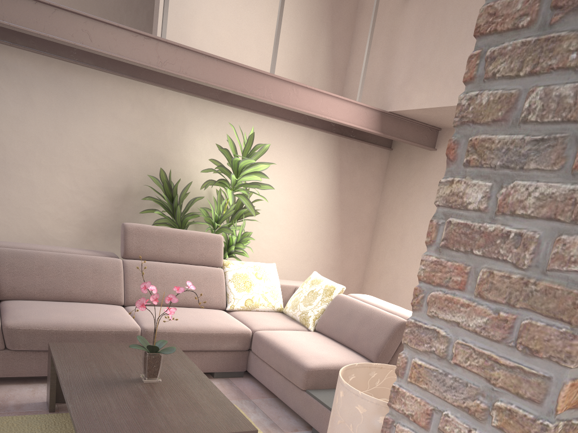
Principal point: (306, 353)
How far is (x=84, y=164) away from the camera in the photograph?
4.25 metres

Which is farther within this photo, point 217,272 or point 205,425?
point 217,272

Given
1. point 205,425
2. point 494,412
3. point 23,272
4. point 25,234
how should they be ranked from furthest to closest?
point 25,234 > point 23,272 > point 205,425 > point 494,412

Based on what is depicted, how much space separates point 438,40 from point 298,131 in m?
1.52

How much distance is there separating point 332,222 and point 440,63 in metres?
1.92

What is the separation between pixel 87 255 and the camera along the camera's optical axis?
3.67m

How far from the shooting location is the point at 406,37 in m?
4.49

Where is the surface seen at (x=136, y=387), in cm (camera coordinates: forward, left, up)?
(239, 80, -16)

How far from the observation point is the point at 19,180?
4.06 m

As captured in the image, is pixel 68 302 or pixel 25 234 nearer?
pixel 68 302

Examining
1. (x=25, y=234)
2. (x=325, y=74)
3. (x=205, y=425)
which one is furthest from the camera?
(x=325, y=74)

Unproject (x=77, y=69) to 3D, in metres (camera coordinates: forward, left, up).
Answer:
(4.01, 1.80, 2.23)

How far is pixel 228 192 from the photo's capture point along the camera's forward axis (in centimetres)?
419

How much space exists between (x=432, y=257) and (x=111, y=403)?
1606 mm

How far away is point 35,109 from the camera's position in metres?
3.96

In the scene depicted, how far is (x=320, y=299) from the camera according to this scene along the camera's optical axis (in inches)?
157

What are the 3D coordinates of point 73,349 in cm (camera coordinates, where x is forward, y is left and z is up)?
(273, 124, 2)

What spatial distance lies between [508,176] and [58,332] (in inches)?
109

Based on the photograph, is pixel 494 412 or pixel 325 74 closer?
pixel 494 412

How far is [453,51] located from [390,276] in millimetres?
2268

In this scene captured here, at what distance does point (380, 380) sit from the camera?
5.64 ft

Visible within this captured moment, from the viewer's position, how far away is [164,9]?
140 inches

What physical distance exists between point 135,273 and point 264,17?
2.81 meters
